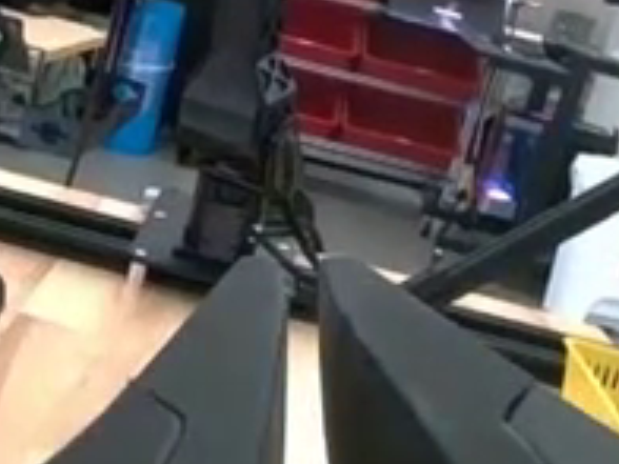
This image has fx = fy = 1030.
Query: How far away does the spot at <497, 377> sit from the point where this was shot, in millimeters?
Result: Approx. 78 mm.
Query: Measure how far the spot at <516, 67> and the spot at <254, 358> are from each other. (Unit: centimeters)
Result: Approx. 365.8 cm.
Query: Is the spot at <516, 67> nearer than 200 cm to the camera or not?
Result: Nope.
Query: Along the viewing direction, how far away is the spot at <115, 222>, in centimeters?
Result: Approx. 81.8 cm.
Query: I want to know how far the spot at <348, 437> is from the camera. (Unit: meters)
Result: Approx. 0.092 m.
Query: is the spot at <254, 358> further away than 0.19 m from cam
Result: Nope.
